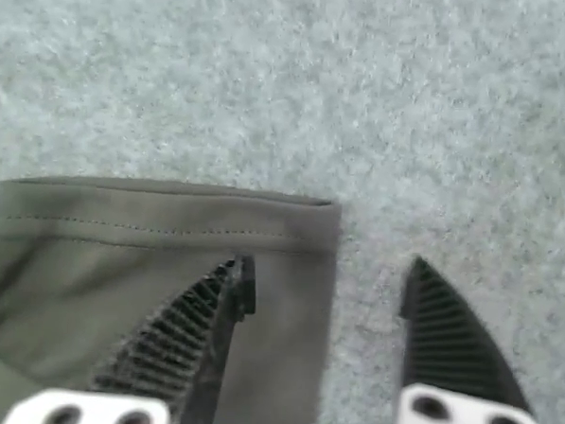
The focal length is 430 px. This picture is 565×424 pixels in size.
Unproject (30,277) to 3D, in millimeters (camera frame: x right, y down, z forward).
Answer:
(-83, 22, 141)

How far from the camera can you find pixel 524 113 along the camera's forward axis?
15.6 cm

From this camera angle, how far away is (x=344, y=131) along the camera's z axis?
0.152 m

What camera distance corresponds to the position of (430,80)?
15.2 centimetres

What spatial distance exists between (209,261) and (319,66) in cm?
7.7

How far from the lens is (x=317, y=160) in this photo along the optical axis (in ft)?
0.498

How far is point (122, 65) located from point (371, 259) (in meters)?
0.109

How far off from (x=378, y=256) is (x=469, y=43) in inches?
3.24

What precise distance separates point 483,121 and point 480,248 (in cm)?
4.6

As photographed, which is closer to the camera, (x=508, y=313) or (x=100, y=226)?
(x=100, y=226)

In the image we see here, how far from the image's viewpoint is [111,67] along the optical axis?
0.472 feet

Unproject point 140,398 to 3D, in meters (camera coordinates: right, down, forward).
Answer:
(-0.025, 0.033, 0.077)

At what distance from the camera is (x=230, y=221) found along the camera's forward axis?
0.481 feet

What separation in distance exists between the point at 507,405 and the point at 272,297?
0.089 meters

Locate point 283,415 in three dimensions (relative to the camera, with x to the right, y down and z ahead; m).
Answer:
(0.000, 0.075, 0.159)

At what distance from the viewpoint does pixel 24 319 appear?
0.469 ft

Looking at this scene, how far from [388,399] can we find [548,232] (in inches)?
3.40

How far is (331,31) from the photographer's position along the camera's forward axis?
14.8 cm

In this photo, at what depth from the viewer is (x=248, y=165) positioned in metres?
0.150
